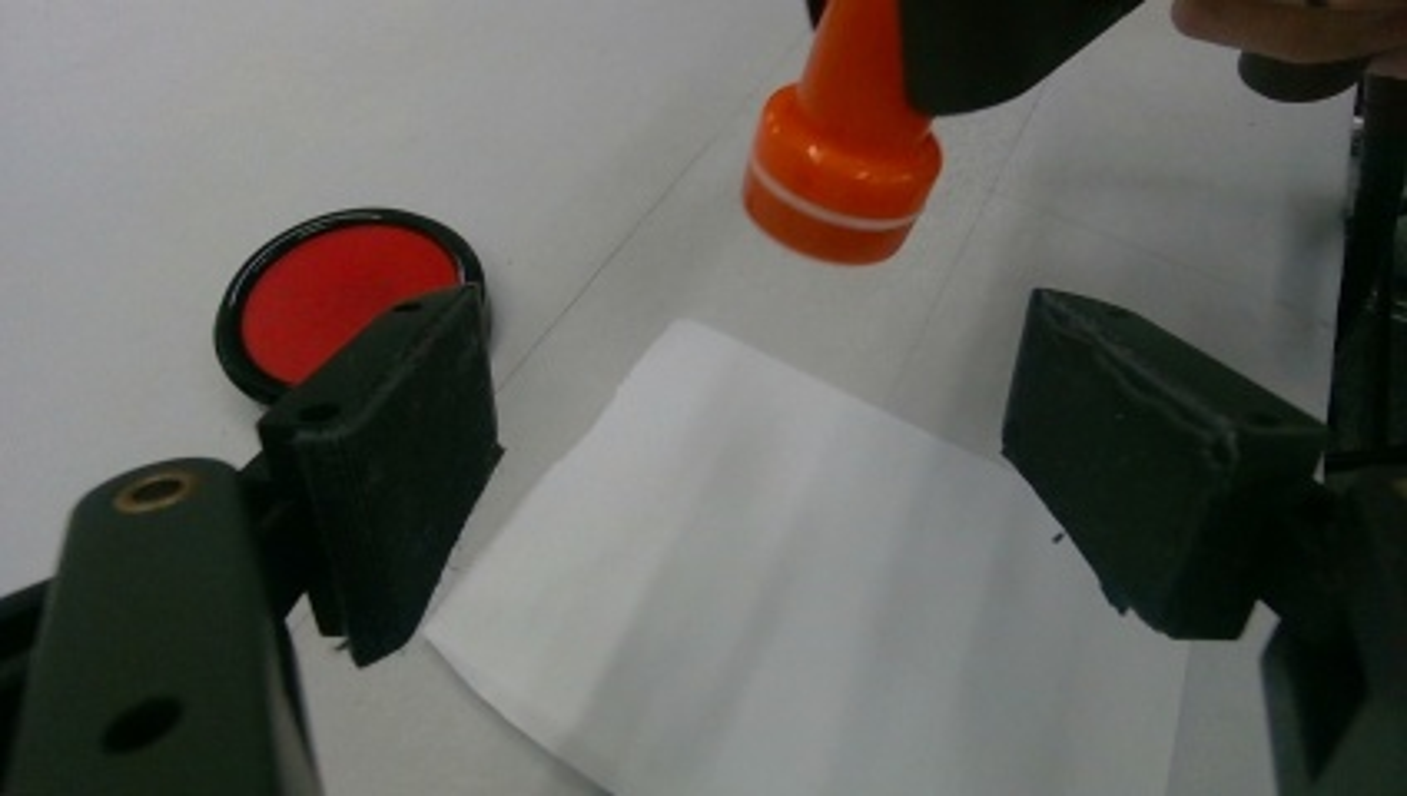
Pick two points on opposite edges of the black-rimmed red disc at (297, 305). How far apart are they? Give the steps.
Physical size ≈ 6.5 cm
Edge pixels: (218, 350), (441, 226)
Size in pixels = √((441 − 218)² + (350 − 226)²) = 255 px
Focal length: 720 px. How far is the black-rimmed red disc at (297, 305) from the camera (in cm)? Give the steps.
Distance = focal length × physical size / size in pixels = 720 × 6.5 / 255 = 18.4 cm
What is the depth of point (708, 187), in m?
0.239
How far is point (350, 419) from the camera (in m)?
0.071
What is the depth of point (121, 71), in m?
0.257
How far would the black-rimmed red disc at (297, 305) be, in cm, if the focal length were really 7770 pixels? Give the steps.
Distance = focal length × physical size / size in pixels = 7770 × 6.5 / 255 = 198.1 cm
